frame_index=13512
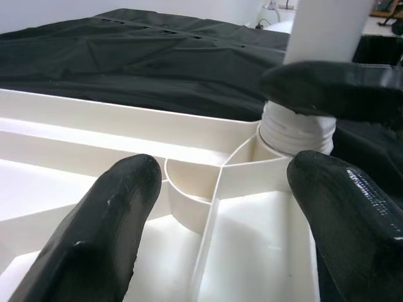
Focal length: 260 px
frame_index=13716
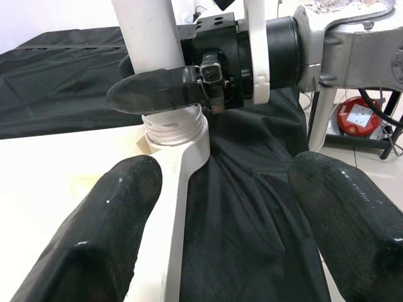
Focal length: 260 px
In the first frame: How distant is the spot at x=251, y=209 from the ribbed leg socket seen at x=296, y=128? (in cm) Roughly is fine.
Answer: 6 cm or so.
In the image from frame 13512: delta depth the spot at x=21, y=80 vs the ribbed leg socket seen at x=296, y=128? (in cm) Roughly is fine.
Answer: Roughly 15 cm farther from the camera.
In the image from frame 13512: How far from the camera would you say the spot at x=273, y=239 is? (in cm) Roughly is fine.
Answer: About 15 cm from the camera.
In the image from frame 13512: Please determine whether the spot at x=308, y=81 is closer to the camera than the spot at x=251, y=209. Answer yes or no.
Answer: Yes
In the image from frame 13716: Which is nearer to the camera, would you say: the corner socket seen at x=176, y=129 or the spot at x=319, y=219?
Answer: The closer one is the spot at x=319, y=219.
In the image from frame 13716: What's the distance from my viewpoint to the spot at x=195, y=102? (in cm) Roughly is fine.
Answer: That's 16 cm.
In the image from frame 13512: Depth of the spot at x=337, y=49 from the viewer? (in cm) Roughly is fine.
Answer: Close to 12 cm.
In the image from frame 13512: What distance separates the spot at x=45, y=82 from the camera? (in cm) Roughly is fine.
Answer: That's 30 cm.
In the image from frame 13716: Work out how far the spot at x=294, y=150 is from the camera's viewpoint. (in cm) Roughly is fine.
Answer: Estimated at 25 cm.
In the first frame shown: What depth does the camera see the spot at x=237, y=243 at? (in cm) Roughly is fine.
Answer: 14 cm from the camera.
